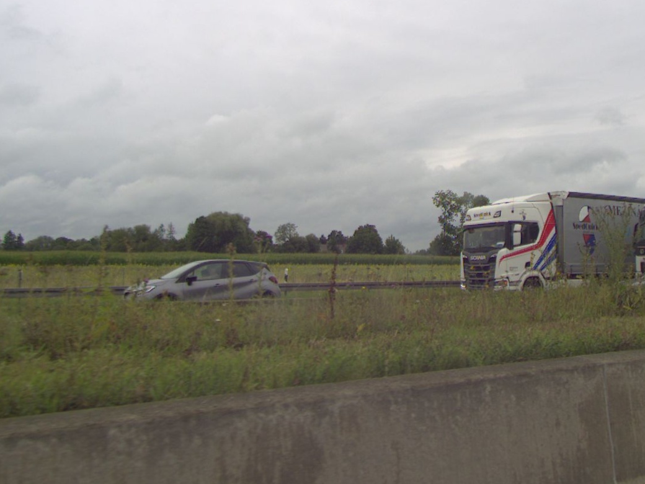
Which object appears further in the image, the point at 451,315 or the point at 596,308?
the point at 596,308

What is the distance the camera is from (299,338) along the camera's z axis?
3924 millimetres

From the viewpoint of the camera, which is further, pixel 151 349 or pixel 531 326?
pixel 531 326

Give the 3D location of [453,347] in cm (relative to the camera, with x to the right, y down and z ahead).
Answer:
(67, 52, 308)

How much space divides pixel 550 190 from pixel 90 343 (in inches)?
821

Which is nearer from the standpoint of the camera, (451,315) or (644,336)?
(644,336)

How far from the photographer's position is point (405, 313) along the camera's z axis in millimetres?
5180

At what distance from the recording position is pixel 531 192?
22.1 meters

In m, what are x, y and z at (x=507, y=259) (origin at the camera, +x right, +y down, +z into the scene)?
(6.49, 0.57, 21.08)

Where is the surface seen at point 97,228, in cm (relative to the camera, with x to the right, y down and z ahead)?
(-143, -8, 398)

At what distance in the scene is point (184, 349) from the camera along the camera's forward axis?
12.3 feet

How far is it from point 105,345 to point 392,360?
6.04ft

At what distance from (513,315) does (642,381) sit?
187 cm

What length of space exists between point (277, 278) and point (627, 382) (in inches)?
539

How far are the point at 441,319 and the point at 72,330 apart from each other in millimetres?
2717

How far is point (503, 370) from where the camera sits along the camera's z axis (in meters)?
2.84

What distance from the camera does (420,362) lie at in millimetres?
2989

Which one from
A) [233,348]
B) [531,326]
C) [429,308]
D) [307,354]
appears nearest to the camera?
[307,354]

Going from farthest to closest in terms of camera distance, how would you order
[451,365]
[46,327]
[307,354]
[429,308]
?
[429,308] > [46,327] > [307,354] > [451,365]

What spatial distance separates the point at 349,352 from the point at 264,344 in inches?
32.5

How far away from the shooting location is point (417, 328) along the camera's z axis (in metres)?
4.40

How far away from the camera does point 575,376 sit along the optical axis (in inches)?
120

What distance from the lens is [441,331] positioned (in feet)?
13.0
